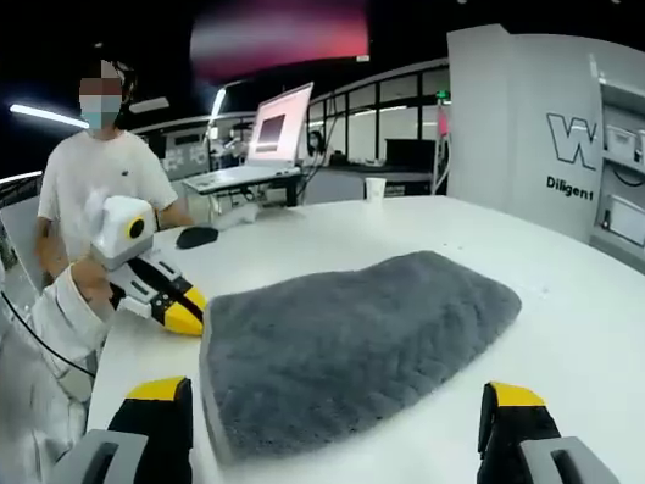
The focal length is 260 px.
In the comparison between the small white cup at column 376, row 190 and the point at column 294, row 89, the closer to the camera is the point at column 294, row 89.
Between the monitor at column 278, row 124 and the point at column 449, row 87, the more distant from the lens is the point at column 449, row 87.
Comparing the point at column 345, row 163 with the point at column 523, row 363, the nearer to the camera is the point at column 523, row 363.
Of the point at column 474, row 409 and the point at column 511, row 376, the camera is closer to the point at column 474, row 409.
The distance between the lens and the point at column 321, row 465 is 12 cm.
